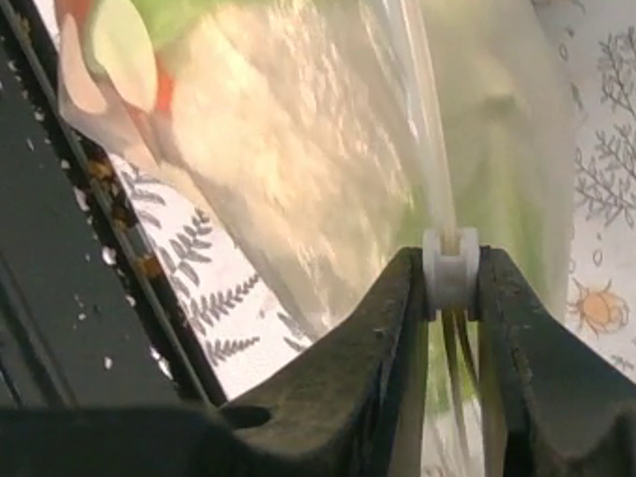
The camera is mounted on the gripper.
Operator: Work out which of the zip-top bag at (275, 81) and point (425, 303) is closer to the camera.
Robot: point (425, 303)
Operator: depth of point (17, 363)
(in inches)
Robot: 14.1 inches
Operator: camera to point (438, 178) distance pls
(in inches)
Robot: 5.4 inches
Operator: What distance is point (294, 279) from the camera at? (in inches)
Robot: 7.1 inches
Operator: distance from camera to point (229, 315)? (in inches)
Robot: 13.5 inches
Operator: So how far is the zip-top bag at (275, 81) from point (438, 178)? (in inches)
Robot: 1.9 inches
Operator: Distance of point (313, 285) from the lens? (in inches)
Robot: 7.0 inches
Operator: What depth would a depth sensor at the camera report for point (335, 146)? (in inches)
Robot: 6.4 inches
